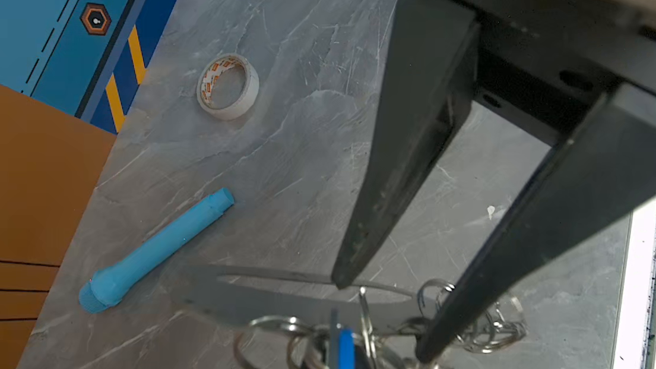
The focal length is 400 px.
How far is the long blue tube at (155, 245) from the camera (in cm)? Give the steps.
Real size ≈ 23.4 cm
Edges: (83, 307), (224, 188)
Size in the image = √((224 - 83)² + (307 - 188)²) = 185 px
Distance = focal length · real size / size in the image = 400 · 23.4 / 185 = 50.6 cm
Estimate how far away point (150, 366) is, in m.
0.51
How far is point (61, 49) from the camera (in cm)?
56.4
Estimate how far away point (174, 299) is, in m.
0.51
